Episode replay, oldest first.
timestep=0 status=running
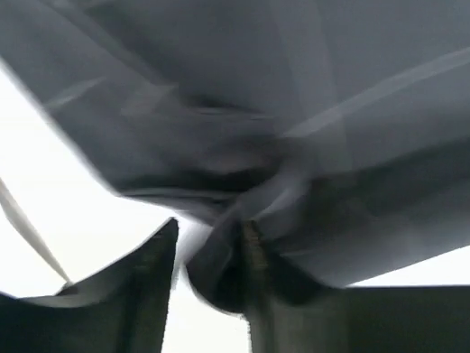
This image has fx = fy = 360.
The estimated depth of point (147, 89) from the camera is 14.9 cm.
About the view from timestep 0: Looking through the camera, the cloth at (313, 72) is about 15.6 cm away.
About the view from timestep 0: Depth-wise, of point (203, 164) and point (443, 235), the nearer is point (203, 164).
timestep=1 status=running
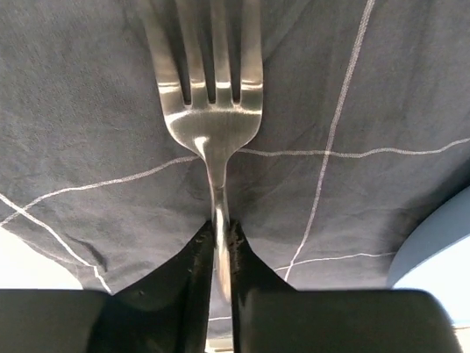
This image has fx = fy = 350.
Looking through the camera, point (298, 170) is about 11.2 cm away.
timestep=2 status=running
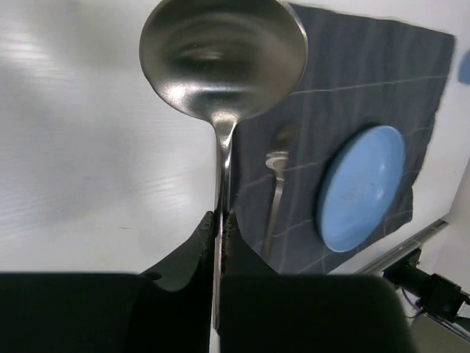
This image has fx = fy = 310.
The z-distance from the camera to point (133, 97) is 23.1 cm.
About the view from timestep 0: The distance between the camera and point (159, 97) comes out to 15.1 cm.
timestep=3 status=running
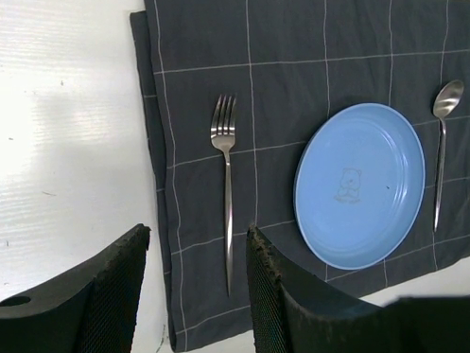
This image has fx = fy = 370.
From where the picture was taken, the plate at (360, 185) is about 47.9 cm away.
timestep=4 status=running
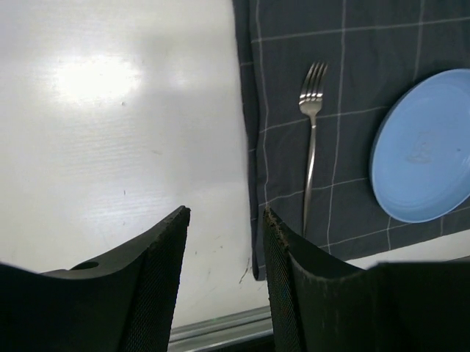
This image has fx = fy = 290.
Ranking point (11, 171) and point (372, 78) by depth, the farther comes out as point (372, 78).
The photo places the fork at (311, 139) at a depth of 33.2 cm.
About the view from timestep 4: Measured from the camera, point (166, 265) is 10.1 cm away.
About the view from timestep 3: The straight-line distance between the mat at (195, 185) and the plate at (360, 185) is 22.3 cm.
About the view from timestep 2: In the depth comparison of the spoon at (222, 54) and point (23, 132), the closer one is the spoon at (222, 54).
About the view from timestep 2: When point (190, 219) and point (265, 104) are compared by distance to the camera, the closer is point (265, 104).
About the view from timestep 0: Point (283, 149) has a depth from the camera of 17.5 cm.
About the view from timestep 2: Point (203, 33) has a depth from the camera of 9.4 cm.
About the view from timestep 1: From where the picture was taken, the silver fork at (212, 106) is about 8.7 cm away.
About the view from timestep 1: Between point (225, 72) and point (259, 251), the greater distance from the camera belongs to point (259, 251).
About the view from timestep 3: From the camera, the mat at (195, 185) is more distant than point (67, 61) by 6.0 cm.
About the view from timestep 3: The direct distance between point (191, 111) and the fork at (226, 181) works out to 8.1 cm.
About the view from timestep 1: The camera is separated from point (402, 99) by 9.0 cm.
